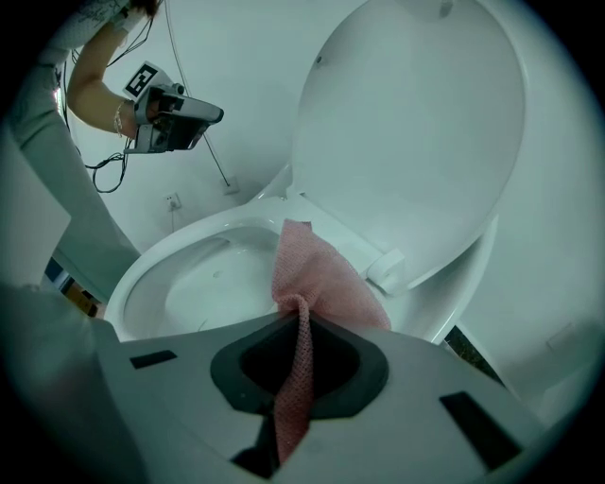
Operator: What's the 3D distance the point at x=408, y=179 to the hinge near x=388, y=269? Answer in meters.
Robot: Approximately 0.091 meters.
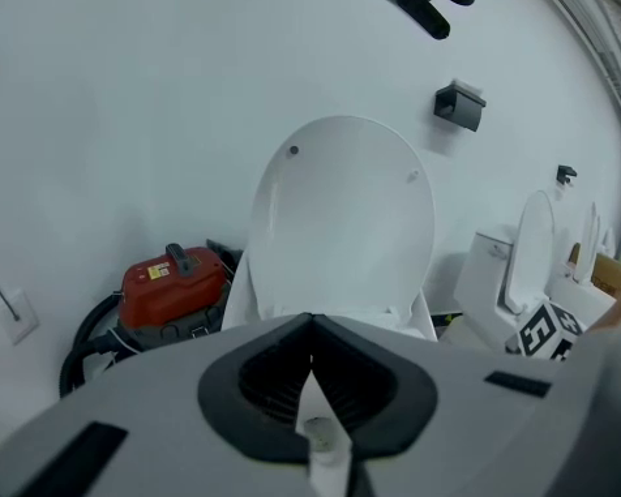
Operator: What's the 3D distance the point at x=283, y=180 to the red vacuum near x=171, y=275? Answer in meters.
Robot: Approximately 0.364 meters.
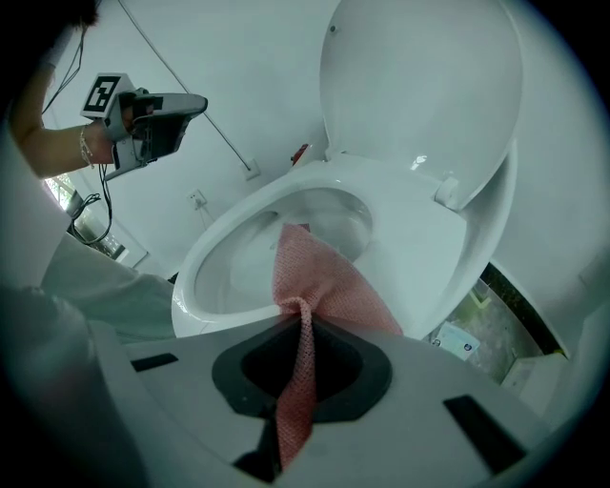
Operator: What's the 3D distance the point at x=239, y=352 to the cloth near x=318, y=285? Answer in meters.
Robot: Approximately 0.076 meters.
